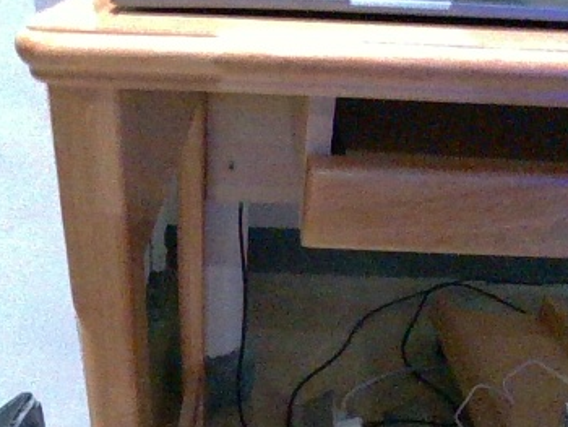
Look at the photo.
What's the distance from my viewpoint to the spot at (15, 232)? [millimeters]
Maybe 693 millimeters.
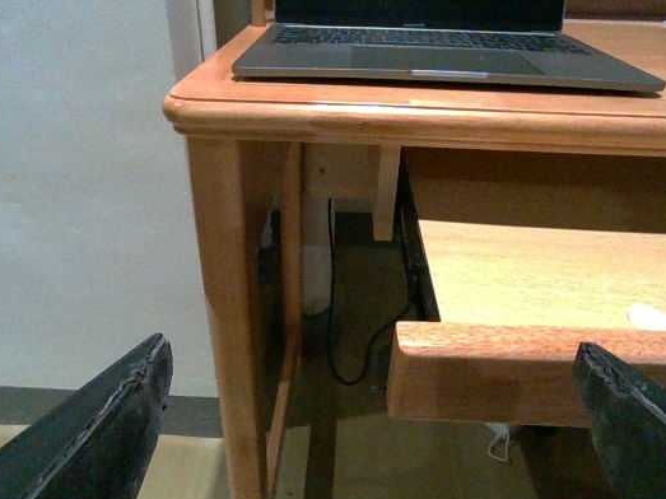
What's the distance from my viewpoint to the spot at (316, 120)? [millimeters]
Maybe 316 millimeters.
